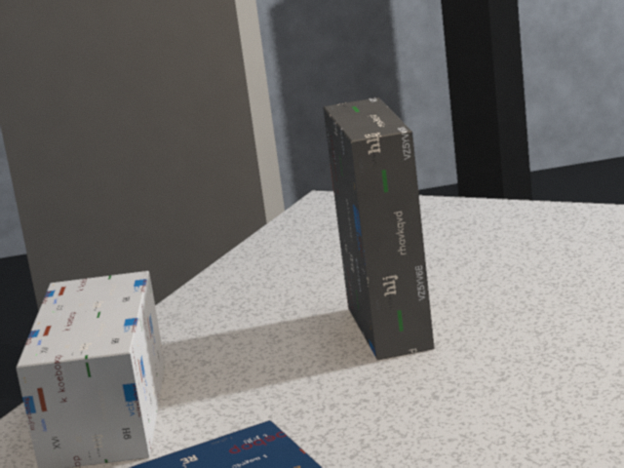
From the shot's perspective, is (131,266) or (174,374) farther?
(131,266)

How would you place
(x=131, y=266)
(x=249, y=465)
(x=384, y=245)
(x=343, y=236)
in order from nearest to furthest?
(x=249, y=465) → (x=384, y=245) → (x=343, y=236) → (x=131, y=266)

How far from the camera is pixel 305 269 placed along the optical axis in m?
1.125

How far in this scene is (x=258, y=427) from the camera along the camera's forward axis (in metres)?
0.812

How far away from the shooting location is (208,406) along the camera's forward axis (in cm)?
91.6

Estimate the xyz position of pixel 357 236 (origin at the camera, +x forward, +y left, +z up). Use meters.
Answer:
(0.938, -0.031, -0.002)

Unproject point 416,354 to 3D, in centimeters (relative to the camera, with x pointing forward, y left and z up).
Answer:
(95.1, -7.2, -8.2)

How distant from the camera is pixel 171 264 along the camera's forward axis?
84.15 inches

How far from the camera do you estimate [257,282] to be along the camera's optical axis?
3.649 ft

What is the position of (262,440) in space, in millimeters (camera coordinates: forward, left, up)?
(797, 28, -118)

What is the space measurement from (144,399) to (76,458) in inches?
2.17

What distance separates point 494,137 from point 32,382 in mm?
2268

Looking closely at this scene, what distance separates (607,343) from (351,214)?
19.3cm

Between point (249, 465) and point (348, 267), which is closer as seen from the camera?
point (249, 465)

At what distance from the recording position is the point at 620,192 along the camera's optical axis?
333.9 cm

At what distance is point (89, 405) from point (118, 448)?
3.4cm

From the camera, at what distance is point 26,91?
2.144 metres

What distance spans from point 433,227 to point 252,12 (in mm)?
855

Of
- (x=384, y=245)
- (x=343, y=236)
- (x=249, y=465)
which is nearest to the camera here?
(x=249, y=465)

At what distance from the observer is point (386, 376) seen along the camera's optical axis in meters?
0.925

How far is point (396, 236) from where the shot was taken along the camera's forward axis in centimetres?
92.2

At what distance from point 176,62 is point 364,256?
1126 mm
